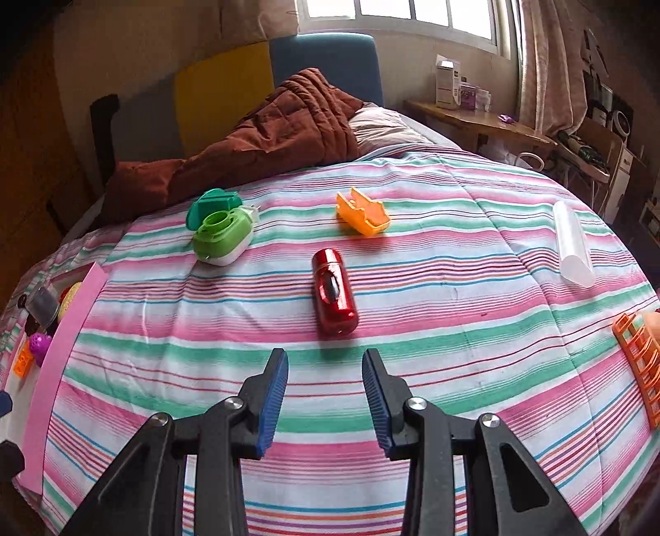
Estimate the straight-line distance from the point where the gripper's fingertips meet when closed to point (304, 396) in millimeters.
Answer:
35

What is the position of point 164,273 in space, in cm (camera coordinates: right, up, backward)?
(-17.7, 1.6, -24.0)

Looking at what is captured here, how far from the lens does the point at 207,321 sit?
0.191 m

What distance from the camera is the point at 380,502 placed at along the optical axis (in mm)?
93

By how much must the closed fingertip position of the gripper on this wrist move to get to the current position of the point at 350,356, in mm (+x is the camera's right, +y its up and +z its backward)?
(16, -8, -32)

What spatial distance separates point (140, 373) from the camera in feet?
0.512

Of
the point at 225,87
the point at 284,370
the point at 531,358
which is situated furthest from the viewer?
the point at 225,87

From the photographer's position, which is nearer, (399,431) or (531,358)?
(399,431)

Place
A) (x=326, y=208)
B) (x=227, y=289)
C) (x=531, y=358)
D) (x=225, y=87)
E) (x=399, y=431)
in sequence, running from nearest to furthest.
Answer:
(x=399, y=431) < (x=531, y=358) < (x=227, y=289) < (x=326, y=208) < (x=225, y=87)

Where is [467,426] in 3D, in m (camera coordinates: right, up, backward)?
(0.050, -0.048, -0.068)

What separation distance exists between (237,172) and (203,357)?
0.973ft

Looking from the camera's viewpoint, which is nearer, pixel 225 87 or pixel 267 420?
pixel 267 420

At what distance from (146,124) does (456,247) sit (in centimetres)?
111.4

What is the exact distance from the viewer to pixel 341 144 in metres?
0.389

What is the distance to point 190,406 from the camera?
0.139m

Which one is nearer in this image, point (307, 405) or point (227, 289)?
point (307, 405)

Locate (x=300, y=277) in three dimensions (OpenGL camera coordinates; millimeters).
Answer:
(-20, 9, -217)

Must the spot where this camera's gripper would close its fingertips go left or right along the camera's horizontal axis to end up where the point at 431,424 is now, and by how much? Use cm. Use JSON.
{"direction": "right", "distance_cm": 3.3}

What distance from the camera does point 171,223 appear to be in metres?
0.316

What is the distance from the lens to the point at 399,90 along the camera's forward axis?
88.6 cm

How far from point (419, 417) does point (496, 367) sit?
10.8 cm

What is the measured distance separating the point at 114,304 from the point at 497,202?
1.635ft

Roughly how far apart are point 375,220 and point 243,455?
223mm

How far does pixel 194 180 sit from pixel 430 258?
13.96 inches

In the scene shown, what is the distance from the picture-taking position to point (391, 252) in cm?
22.6

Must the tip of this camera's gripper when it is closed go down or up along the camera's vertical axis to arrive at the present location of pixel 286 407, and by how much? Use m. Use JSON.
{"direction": "down", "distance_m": 0.036}

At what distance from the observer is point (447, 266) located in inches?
8.06
